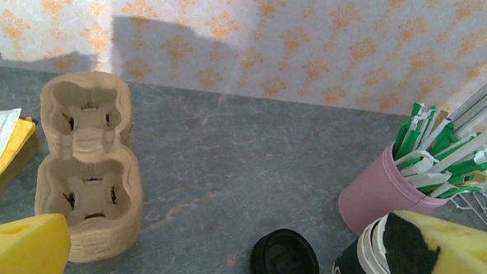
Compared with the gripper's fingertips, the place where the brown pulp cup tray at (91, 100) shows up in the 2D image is higher.
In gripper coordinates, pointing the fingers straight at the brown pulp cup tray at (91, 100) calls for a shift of 183mm to the left and 110mm down.
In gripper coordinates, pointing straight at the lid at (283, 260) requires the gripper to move down.
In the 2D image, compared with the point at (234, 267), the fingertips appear higher.
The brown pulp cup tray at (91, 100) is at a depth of 443mm.
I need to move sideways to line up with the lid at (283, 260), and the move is 85mm to the right.
